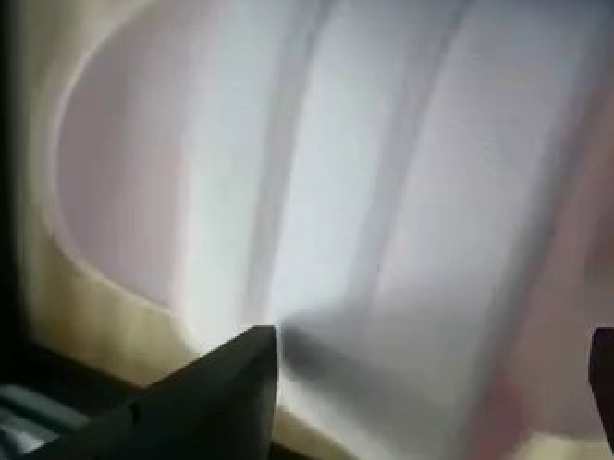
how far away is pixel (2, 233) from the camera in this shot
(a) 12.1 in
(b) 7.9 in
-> b
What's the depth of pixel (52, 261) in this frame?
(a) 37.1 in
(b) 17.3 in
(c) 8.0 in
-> c
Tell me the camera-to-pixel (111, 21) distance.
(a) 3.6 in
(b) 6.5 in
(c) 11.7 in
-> b
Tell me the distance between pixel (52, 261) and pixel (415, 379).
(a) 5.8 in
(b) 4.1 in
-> a
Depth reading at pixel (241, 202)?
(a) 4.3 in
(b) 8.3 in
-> a
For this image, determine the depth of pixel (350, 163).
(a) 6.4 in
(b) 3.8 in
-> b
